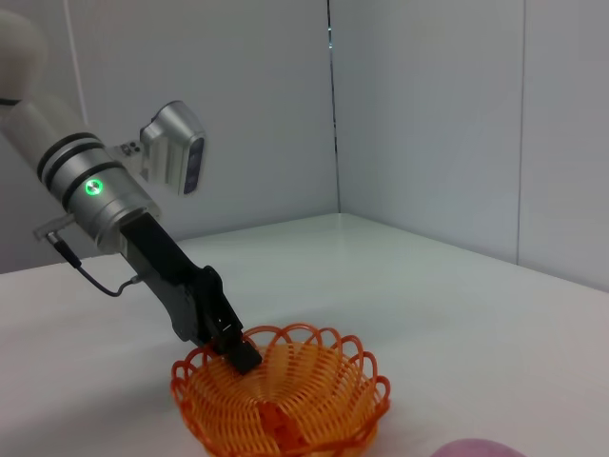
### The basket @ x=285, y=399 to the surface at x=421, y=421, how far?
About 9.0 centimetres.

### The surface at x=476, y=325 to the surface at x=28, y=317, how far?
About 45.4 centimetres.

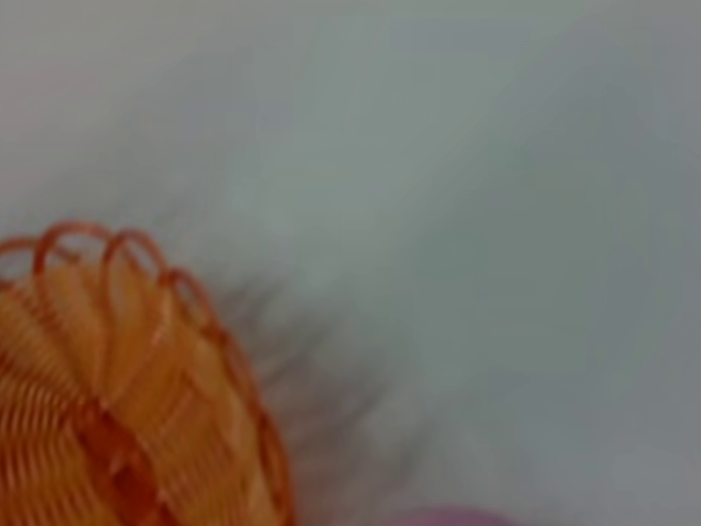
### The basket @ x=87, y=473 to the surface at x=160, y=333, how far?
About 5.1 centimetres.

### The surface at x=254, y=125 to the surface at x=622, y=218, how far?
About 15.7 centimetres.

